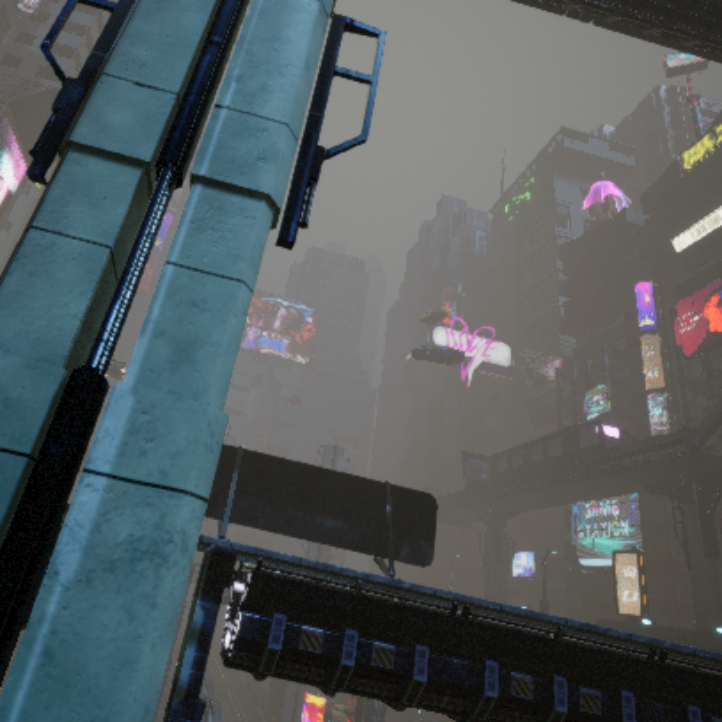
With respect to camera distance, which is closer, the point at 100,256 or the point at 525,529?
the point at 100,256

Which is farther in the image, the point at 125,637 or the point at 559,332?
the point at 559,332

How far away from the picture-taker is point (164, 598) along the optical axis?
153 inches

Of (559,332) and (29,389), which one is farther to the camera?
(559,332)

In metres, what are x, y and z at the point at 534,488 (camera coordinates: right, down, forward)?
(14.36, 10.37, 52.91)

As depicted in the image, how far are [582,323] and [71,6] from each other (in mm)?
70584

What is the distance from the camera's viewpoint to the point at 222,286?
4.71 meters

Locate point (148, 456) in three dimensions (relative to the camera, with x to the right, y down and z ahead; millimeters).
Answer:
(-1556, 675, 4083)

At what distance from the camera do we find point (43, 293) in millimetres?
4240

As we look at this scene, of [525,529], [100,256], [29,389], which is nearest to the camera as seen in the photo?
[29,389]

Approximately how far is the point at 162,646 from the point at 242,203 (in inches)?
138

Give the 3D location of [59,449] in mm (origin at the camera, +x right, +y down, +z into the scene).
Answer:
(-2080, 598, 3793)

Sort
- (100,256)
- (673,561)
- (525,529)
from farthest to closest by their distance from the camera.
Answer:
1. (525,529)
2. (673,561)
3. (100,256)

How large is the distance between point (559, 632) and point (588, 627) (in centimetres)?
64

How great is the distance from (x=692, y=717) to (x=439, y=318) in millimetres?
58143

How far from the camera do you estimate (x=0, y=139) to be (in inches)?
1979

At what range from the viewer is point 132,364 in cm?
429

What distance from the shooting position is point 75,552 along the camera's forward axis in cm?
377

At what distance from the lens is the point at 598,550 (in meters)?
58.9

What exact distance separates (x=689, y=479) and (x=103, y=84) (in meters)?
44.6

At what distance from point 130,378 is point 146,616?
1.61m

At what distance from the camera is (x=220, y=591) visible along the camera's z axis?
35.2 feet

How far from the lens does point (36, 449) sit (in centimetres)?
395
